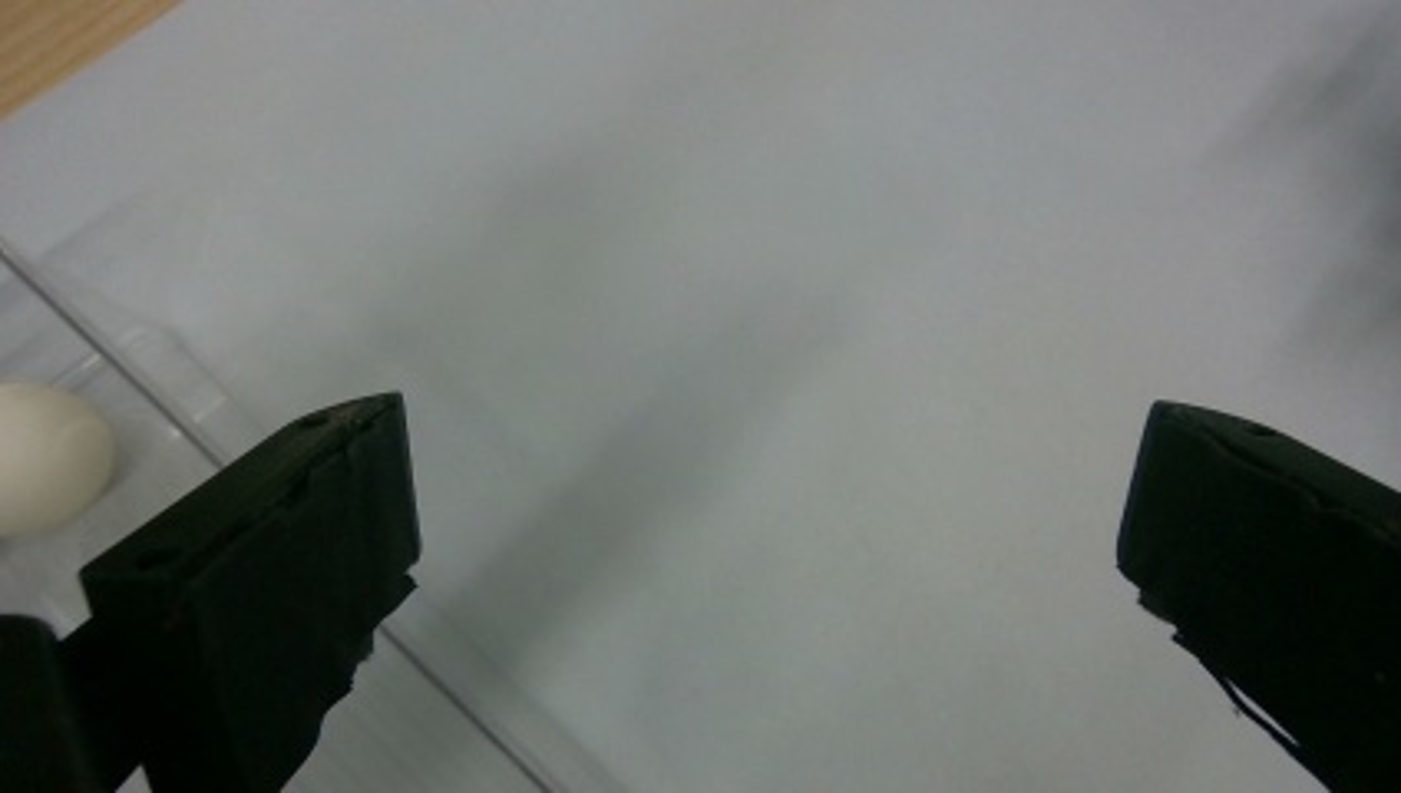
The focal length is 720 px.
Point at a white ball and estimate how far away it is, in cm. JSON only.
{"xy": [54, 434], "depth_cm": 21.0}
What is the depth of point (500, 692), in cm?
21.0
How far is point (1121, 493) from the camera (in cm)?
25.1
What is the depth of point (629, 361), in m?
0.24
